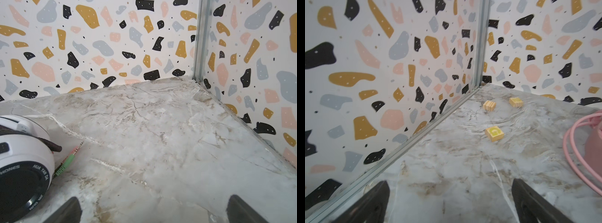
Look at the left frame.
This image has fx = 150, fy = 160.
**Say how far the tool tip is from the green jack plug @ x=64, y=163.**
roughly 197 mm

